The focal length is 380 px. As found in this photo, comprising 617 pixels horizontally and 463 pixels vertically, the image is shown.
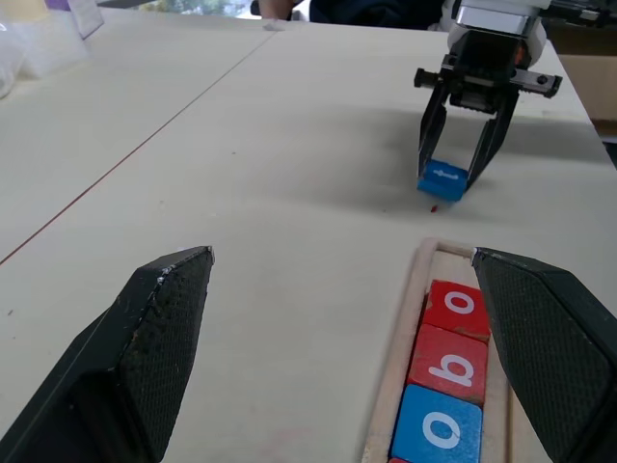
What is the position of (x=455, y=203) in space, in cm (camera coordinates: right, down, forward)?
(9.9, -2.2, 25.4)

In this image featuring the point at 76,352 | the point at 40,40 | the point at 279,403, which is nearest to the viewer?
the point at 76,352

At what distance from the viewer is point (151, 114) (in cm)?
35.1

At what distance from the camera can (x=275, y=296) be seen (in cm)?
19.6

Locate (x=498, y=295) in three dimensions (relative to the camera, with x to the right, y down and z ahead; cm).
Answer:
(4.4, 1.4, 8.7)

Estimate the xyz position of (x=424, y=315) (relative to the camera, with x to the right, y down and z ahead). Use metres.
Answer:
(0.056, 0.038, 0.182)

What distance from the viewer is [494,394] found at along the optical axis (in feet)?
0.510

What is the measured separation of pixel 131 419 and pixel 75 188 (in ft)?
0.827

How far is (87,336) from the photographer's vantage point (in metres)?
0.062

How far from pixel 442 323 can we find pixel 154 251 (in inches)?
6.30

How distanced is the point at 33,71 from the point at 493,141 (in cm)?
46.1

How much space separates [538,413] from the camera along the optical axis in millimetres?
72

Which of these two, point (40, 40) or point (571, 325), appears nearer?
point (571, 325)

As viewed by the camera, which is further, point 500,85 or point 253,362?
point 500,85

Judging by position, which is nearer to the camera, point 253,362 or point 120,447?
point 120,447

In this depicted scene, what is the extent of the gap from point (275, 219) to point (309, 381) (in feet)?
0.356

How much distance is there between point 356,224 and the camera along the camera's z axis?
23.9 centimetres

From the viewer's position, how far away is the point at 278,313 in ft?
0.617

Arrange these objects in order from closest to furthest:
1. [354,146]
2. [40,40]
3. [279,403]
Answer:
1. [279,403]
2. [354,146]
3. [40,40]

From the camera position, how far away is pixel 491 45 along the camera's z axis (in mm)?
234

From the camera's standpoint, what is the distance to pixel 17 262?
21.1 cm

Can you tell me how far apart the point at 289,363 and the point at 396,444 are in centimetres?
5.4

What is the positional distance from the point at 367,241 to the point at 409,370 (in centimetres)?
8.4
